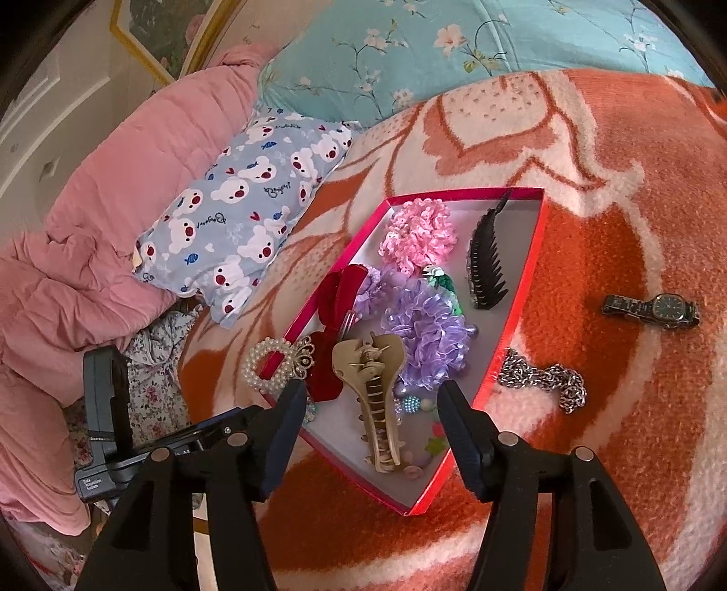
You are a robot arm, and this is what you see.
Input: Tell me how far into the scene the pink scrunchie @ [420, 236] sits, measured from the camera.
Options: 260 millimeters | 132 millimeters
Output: 260 millimeters
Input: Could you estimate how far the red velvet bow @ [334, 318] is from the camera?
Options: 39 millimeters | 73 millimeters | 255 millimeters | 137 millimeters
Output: 255 millimeters
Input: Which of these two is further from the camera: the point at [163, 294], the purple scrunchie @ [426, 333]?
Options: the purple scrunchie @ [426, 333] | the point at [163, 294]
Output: the point at [163, 294]
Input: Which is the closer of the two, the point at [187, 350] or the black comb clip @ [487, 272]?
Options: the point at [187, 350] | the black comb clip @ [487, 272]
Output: the black comb clip @ [487, 272]
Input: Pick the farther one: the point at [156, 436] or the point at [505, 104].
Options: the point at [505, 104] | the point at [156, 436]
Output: the point at [156, 436]
